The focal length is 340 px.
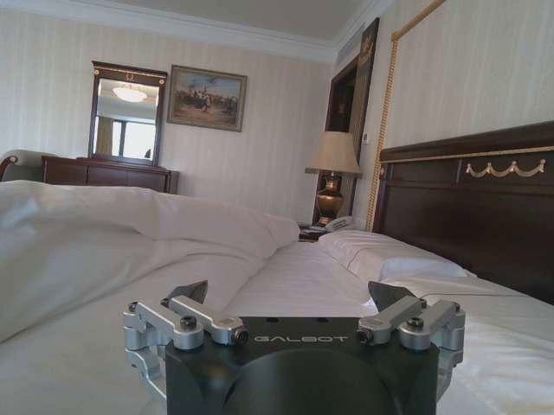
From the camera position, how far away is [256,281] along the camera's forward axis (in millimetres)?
1114

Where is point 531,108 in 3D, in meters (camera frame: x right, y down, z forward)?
(0.882, -0.347, 1.139)

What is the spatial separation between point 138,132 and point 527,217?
3427mm

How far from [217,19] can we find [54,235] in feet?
11.735

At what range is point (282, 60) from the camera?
367.6 cm

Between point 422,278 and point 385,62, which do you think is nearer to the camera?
point 422,278

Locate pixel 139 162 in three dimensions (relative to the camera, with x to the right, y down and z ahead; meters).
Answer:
(-1.386, -0.497, 3.541)

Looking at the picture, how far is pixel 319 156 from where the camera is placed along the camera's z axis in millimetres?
2523

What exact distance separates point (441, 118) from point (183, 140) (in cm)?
267.8

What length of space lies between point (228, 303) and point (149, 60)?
342.3 cm

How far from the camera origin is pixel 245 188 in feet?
12.343

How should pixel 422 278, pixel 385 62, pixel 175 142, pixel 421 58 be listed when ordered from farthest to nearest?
pixel 175 142, pixel 385 62, pixel 421 58, pixel 422 278

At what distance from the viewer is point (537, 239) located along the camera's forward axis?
102.6 cm

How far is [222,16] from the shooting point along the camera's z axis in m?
3.388

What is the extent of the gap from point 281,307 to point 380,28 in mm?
2449

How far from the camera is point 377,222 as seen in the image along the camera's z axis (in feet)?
6.831

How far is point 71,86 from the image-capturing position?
3.440m

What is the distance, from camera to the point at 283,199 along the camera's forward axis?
12.541ft

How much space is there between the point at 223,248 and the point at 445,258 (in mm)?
1049

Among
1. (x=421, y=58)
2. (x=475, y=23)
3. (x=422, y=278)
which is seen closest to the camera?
(x=422, y=278)

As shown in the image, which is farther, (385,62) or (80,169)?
(80,169)

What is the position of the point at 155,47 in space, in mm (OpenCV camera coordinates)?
(-1215, -1702, 3502)

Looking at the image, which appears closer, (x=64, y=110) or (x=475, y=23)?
(x=475, y=23)
